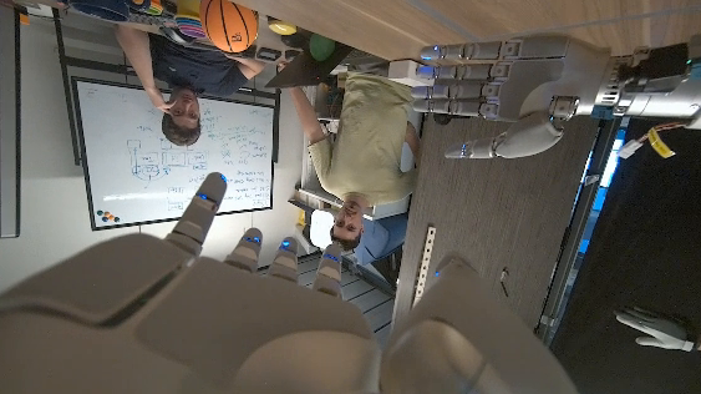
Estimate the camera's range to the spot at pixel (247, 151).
Approx. 208.9 centimeters

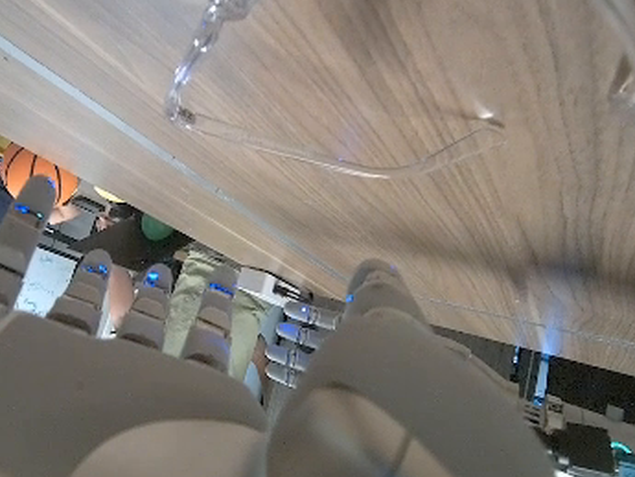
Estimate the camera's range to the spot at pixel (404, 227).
Approx. 36.6 centimeters

